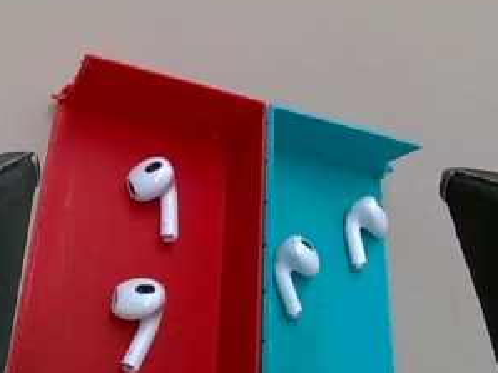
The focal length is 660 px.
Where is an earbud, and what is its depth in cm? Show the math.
Location: (139, 298)
Edge pixels: (137, 278), (137, 372)
Span in pixels = 372 - 278 = 94 px
Real span ~ 3.0 cm
Distance = focal length * real span / span in pixels = 660 * 3.0 / 94 = 21.1 cm
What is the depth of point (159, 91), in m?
0.25
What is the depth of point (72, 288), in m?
0.23
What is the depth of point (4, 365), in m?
0.09
